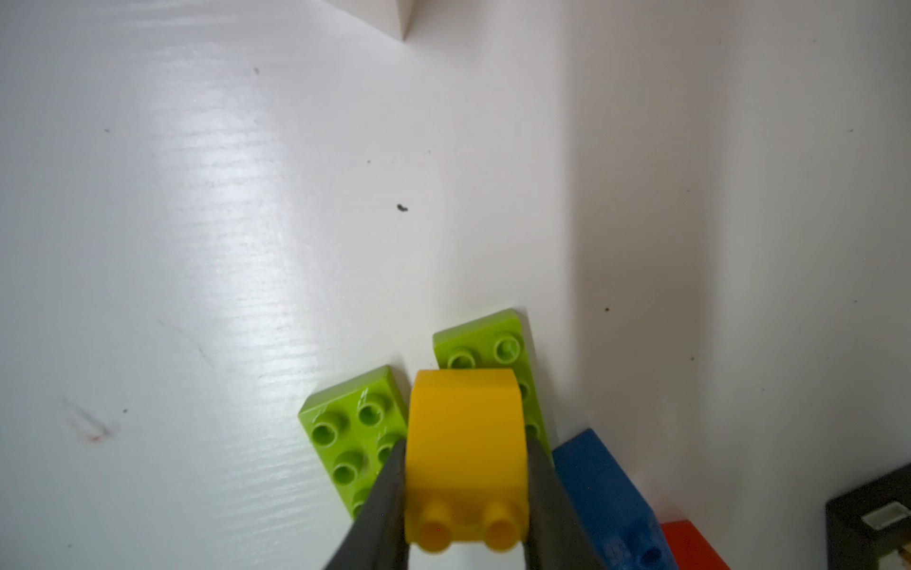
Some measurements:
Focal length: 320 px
Give your best guess for how wide the yellow brick near (x=466, y=454) is. (in centimeters) Answer in a sentence. -> That'd be about 3.1cm.
Which is farther out, the blue brick near (x=612, y=507) or the yellow brick near (x=466, y=454)? Answer in a sentence. -> The farther one is the blue brick.
I need the actual distance from the yellow brick near (x=466, y=454) to the blue brick near (x=612, y=507), not the on-screen one. (in centimeters) Tell me briefly. -> About 6.3cm apart.
